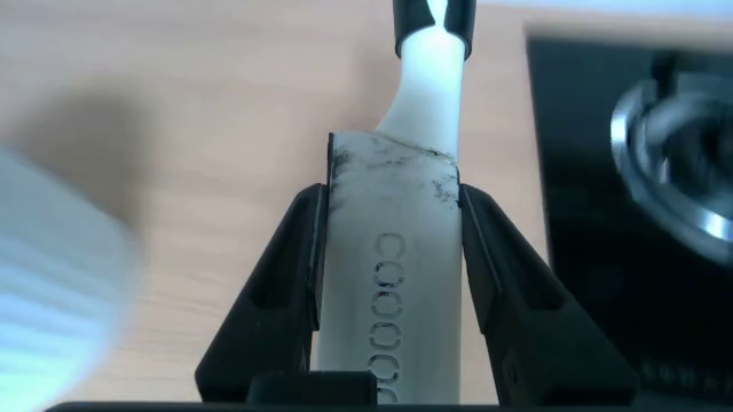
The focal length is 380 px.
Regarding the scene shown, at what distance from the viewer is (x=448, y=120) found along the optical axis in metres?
0.14

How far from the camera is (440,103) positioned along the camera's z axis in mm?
135

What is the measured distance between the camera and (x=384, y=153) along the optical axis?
128mm

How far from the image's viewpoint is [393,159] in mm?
127

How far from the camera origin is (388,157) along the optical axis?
12.8cm

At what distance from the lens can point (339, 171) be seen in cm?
12.8

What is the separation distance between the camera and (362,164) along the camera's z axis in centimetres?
12.8

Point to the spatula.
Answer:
(395, 262)

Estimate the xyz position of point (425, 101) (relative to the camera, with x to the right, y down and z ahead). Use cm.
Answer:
(2.2, -3.8, 13.5)

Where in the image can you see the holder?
(58,286)

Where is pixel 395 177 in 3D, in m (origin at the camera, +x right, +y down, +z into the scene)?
(0.010, -0.009, 0.125)

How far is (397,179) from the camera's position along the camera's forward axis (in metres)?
0.12
